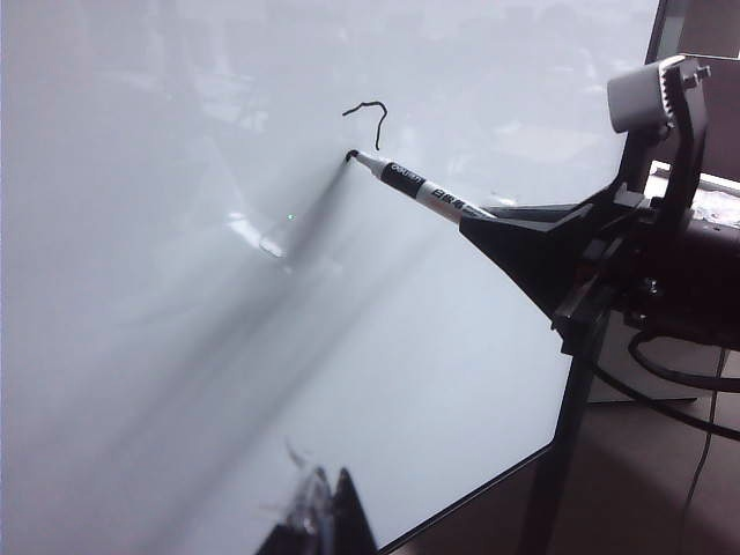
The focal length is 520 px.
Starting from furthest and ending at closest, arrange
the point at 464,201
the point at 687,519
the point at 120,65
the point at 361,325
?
the point at 687,519 > the point at 361,325 > the point at 464,201 > the point at 120,65

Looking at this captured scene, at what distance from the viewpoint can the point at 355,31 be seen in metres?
0.310

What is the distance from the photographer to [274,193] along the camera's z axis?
32.0 cm

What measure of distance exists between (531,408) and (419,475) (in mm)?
186

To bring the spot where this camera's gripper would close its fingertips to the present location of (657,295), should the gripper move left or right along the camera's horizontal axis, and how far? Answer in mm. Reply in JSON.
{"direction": "right", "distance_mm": 136}

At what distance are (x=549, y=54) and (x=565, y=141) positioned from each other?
87mm

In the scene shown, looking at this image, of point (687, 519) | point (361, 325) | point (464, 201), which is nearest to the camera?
point (464, 201)

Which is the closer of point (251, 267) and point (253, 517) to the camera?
point (251, 267)

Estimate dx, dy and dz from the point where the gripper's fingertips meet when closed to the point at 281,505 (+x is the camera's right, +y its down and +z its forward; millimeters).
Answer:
(-74, 154, 351)

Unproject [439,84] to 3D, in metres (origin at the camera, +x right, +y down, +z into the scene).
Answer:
(0.042, -0.135, 0.366)

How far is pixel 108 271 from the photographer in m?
0.277

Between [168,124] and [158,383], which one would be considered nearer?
[168,124]

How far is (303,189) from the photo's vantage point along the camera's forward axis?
33.1 centimetres

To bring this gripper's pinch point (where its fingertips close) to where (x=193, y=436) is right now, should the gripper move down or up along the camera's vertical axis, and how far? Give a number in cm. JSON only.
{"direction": "down", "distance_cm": 7.0}

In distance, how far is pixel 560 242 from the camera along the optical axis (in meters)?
0.267

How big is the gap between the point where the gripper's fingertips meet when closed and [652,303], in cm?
20.3

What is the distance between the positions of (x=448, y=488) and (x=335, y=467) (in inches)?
7.96

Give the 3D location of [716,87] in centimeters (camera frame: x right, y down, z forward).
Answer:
(102.0, -58.1, 159.4)

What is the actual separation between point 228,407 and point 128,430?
6.5 cm

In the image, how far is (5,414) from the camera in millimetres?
275

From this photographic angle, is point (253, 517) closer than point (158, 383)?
No

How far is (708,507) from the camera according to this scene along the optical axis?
1.520m

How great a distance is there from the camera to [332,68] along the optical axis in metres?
0.310

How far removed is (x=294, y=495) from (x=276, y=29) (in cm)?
36.2

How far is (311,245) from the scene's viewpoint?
35.4 centimetres

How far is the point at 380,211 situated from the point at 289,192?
78 millimetres

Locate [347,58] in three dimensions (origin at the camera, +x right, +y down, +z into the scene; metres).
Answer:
(-0.019, -0.131, 0.314)
